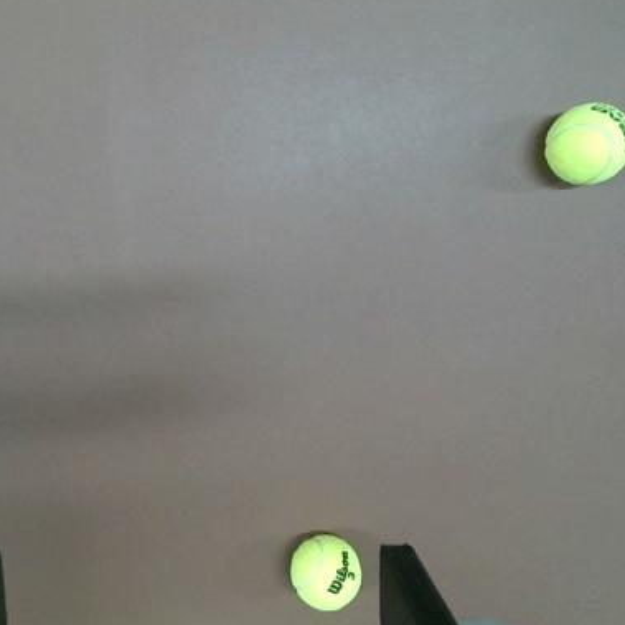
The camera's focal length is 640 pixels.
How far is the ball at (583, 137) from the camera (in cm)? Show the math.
Physical size ≈ 6.5 cm
Endpoints: (562, 116), (618, 172)
Size in the image = √((618 - 562)² + (172 - 116)²) = 79 px
Depth = focal length × physical size / size in the image = 640 × 6.5 / 79 = 52.7 cm
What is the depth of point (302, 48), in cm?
54.6
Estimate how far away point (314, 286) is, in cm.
59.0
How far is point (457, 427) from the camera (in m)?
0.62
